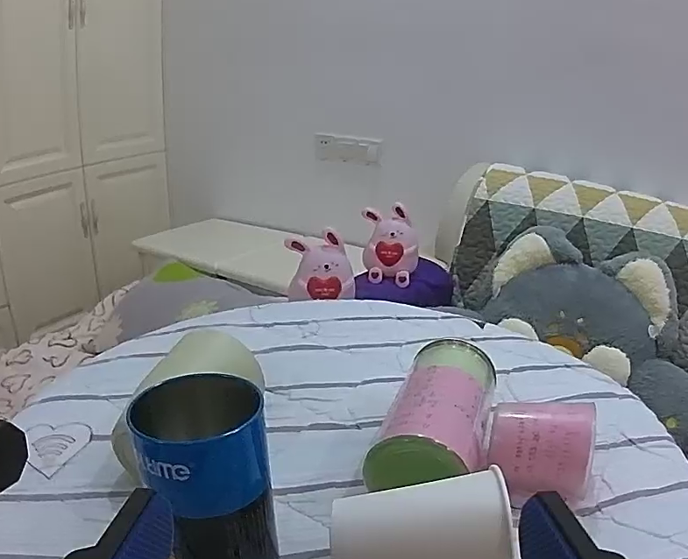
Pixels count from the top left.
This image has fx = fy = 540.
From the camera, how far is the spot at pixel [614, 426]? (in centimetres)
39.5 centimeters
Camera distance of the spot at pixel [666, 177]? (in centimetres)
105.0 centimeters
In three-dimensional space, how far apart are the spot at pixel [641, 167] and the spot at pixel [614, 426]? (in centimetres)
90.7 centimeters
